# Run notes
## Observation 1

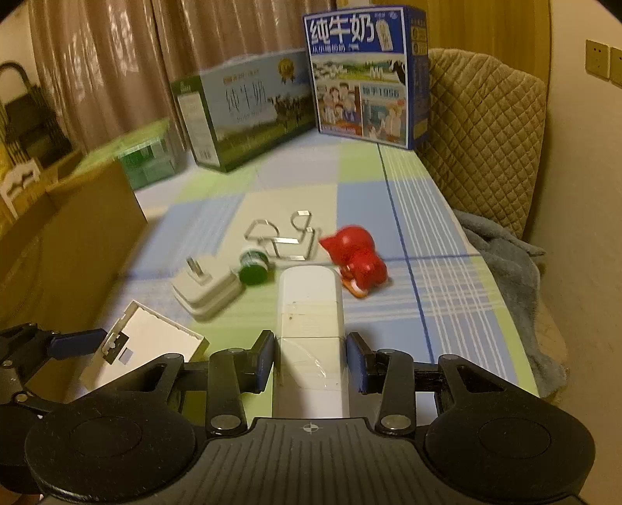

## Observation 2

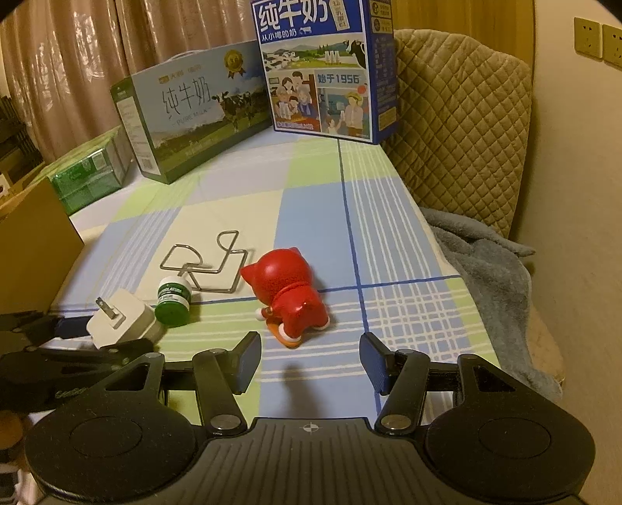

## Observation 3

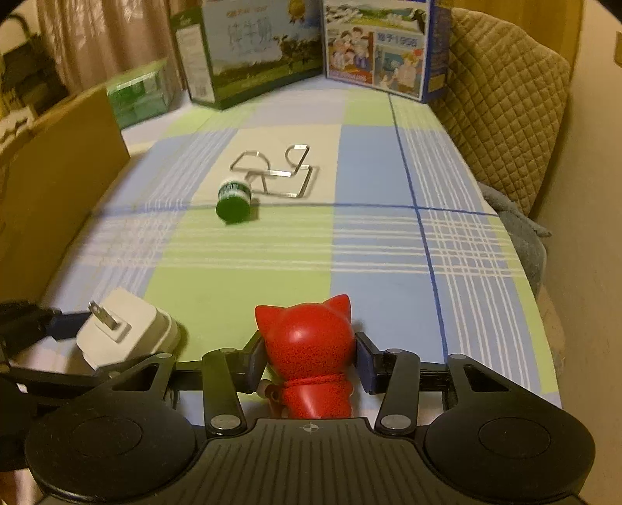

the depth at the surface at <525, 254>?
It's roughly 486 mm from the lens.

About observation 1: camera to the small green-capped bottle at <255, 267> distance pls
Roughly 291 mm from the viewpoint.

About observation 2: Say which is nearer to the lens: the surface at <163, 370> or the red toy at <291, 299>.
That would be the surface at <163, 370>.

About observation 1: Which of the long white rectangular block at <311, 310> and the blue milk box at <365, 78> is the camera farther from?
The more distant is the blue milk box.

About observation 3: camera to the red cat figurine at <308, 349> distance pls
Roughly 114 mm from the viewpoint.

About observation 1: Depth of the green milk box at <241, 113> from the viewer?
I'd estimate 480 mm.

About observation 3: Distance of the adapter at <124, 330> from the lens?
About 149 mm.

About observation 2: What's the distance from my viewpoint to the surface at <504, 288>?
It's about 481 mm away.

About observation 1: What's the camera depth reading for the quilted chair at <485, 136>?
Approximately 549 mm.

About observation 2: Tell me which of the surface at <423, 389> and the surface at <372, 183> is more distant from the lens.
the surface at <372, 183>

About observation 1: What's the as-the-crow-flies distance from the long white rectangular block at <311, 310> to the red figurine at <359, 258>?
About 128 mm.

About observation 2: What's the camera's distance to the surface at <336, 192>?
About 345 mm from the camera.

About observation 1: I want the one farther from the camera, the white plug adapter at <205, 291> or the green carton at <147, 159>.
The farther one is the green carton.

